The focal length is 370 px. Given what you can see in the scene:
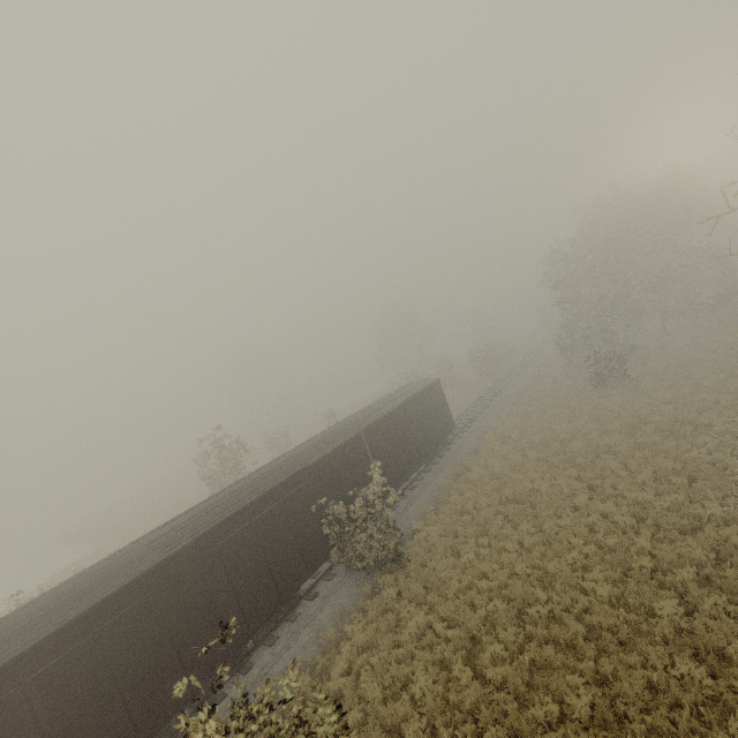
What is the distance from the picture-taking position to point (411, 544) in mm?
15969

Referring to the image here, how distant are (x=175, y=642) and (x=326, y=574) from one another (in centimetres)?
652

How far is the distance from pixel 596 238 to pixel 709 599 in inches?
1253

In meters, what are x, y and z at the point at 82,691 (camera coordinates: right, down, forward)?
(-6.41, 7.21, 8.25)

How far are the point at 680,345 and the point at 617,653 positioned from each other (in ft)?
104

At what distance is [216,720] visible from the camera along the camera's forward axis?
4816 millimetres

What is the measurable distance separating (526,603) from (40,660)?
12.0 m

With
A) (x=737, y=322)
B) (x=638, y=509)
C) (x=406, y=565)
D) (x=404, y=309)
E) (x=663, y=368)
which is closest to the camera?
(x=638, y=509)

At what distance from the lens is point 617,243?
32406 mm

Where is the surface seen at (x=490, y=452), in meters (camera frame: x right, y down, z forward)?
(7.42, 5.10, 22.52)

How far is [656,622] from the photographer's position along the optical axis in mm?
9469

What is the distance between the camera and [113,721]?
8.53 metres

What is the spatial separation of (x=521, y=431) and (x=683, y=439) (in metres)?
9.30

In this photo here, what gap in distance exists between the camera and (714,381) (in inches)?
850

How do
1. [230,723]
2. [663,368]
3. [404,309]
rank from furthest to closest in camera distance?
[404,309] > [663,368] > [230,723]

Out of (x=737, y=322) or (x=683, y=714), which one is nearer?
(x=683, y=714)

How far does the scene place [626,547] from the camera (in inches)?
468

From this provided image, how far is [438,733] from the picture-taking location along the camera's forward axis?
855 cm

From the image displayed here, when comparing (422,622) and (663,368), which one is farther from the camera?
(663,368)

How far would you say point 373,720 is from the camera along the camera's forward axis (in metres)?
9.35

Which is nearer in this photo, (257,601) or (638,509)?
(257,601)
